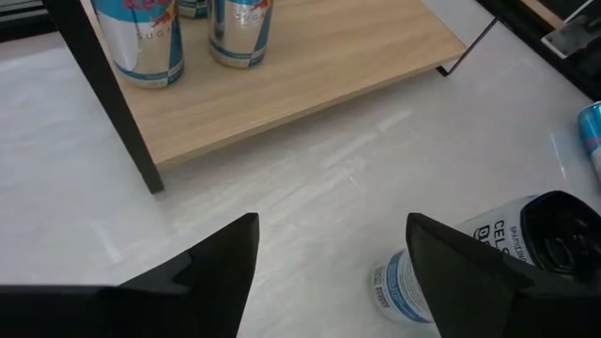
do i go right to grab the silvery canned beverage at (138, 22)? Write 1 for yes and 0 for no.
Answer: 0
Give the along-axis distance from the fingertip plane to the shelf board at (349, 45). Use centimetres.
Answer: 25.9
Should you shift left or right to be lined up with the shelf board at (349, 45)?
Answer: right
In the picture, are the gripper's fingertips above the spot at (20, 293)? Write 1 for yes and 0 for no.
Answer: 1
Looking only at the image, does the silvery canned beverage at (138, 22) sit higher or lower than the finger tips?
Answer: higher
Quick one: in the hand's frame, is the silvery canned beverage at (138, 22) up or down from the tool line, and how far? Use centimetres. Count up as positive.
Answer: 7.9
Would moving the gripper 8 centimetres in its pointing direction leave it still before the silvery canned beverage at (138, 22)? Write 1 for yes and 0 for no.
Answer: 1
